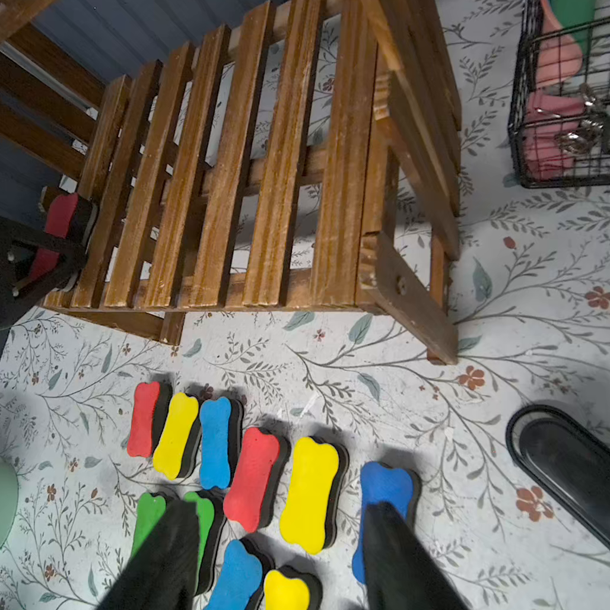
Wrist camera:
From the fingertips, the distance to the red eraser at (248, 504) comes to 9.8 inches.
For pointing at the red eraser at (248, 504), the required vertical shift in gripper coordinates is down.
